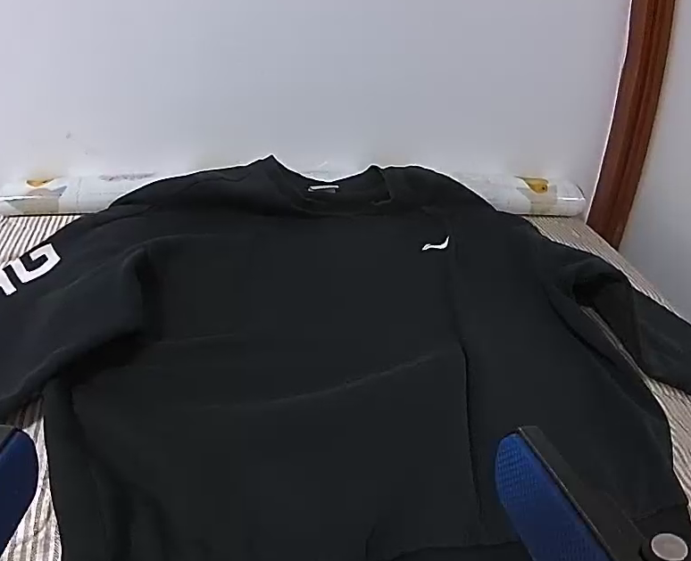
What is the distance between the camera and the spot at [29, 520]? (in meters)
I'd say 0.296 m.
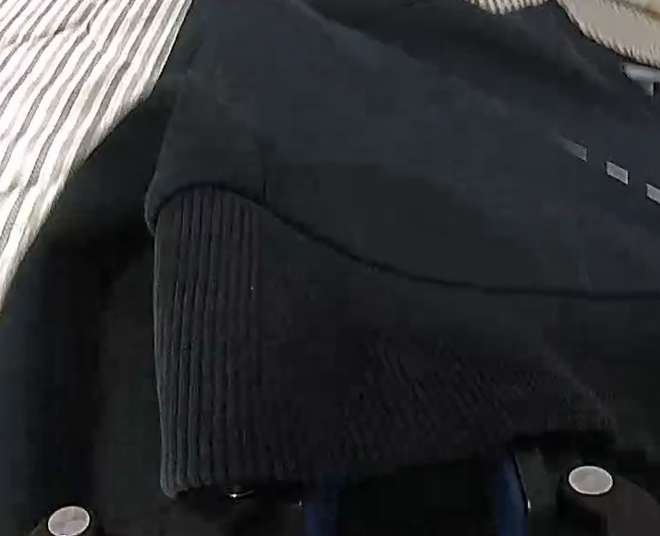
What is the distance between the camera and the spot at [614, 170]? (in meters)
I'd say 0.243 m.
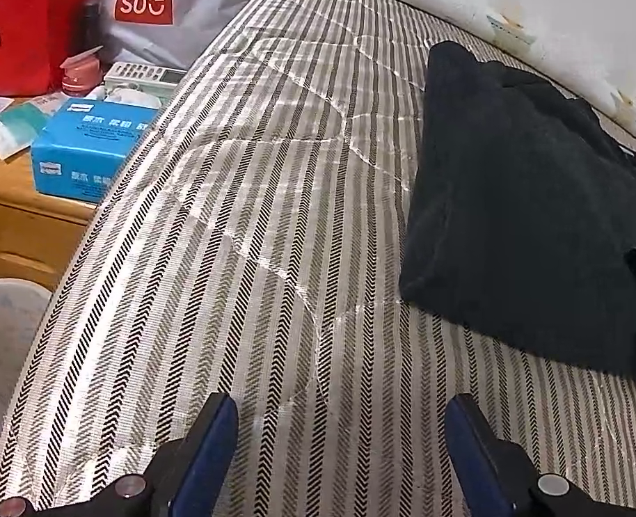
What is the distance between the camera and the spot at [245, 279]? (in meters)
I'd say 0.161 m.
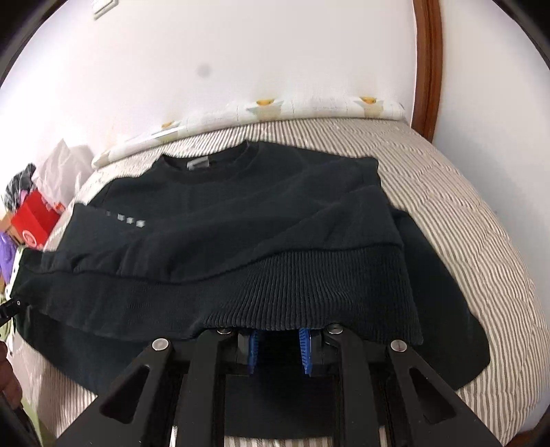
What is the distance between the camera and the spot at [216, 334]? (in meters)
I'd say 0.074 m.
